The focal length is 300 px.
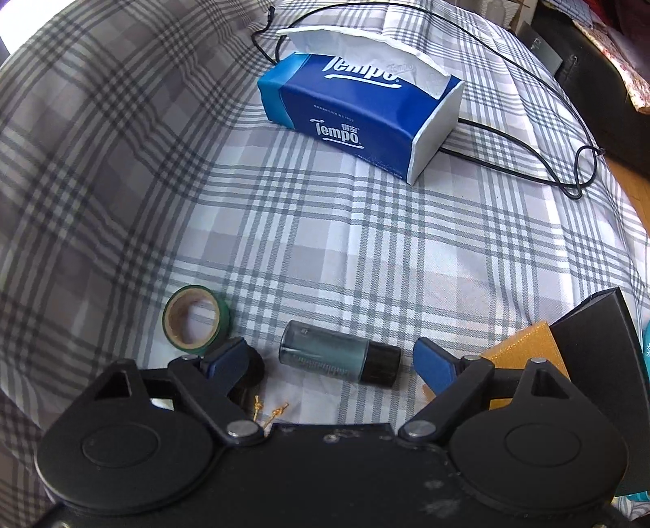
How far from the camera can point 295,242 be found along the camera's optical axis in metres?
0.22

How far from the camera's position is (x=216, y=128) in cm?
27.4

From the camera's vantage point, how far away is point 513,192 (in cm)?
23.1

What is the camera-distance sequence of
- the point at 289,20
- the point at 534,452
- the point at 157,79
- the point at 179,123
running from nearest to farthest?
the point at 534,452 < the point at 157,79 < the point at 179,123 < the point at 289,20

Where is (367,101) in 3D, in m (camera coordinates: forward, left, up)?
(0.199, -0.025, 0.122)

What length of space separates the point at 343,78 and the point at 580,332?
25.5 cm

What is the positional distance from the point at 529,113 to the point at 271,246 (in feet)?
1.09

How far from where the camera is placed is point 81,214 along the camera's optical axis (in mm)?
150

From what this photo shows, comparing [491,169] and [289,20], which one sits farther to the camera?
[289,20]

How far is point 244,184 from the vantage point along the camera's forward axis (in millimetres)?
249

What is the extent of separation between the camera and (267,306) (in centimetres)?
20.5

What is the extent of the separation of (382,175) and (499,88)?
232mm

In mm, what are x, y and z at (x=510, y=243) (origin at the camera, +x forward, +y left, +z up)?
(212, -140, 19)

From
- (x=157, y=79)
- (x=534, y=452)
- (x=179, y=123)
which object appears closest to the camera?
(x=534, y=452)

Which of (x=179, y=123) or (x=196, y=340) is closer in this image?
(x=196, y=340)

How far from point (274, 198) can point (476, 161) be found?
0.18 meters

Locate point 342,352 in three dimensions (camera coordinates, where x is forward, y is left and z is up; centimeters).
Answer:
(16.4, -0.5, -4.7)

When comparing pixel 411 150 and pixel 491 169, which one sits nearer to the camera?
pixel 411 150

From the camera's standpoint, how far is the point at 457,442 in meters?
0.05

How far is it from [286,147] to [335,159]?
0.05 m

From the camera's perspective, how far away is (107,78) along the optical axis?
0.493ft

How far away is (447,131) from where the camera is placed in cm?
24.1

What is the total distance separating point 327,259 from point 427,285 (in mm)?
72
